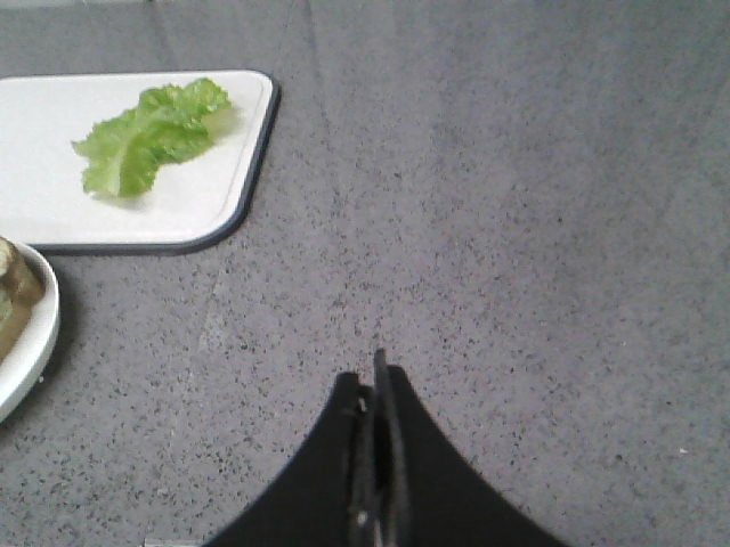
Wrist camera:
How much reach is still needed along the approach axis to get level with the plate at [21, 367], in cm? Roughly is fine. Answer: 19 centimeters
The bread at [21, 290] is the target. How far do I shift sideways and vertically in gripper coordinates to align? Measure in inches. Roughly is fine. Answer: left: 9 inches and down: 3 inches
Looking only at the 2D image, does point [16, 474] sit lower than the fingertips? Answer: yes
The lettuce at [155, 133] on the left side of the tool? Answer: yes
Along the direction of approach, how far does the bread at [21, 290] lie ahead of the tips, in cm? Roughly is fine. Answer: 23 centimeters
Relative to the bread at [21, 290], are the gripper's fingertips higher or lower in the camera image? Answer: lower
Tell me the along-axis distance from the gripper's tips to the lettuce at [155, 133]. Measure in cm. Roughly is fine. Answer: 37 centimeters
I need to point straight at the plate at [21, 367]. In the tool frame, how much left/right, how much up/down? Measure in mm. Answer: left: 201 millimeters and down: 102 millimeters
